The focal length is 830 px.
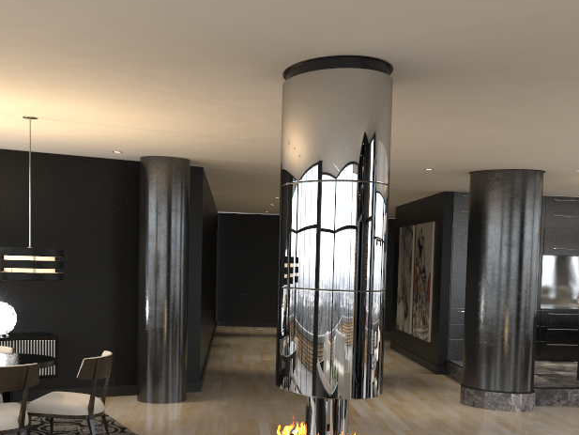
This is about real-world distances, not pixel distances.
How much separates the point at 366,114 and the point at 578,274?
379 inches

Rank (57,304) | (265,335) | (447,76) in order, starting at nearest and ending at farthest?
1. (447,76)
2. (57,304)
3. (265,335)

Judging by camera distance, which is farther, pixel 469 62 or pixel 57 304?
pixel 57 304

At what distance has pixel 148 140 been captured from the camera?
8.15 m

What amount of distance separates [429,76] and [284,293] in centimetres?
152

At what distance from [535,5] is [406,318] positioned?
11180 millimetres

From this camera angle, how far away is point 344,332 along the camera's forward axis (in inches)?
175

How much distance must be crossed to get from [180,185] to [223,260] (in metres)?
10.9

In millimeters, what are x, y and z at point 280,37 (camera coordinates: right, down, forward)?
(-41, -879, 4242)

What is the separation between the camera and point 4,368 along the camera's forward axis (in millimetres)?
6148

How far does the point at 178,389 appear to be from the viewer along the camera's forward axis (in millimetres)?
9320

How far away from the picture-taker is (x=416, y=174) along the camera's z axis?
1017cm

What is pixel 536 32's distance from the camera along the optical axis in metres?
3.93

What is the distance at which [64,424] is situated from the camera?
7.94 metres

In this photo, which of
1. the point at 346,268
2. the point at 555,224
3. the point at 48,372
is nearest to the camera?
the point at 346,268

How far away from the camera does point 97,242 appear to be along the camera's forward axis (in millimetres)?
9666

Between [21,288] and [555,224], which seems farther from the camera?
[555,224]

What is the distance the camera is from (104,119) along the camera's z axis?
7.03m

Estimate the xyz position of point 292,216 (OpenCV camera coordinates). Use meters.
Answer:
(0.02, 0.00, 4.72)

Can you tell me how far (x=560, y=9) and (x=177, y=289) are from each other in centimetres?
648

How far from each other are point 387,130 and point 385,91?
0.20m

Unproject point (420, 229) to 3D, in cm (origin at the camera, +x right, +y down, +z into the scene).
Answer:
(216, 20, 1357)
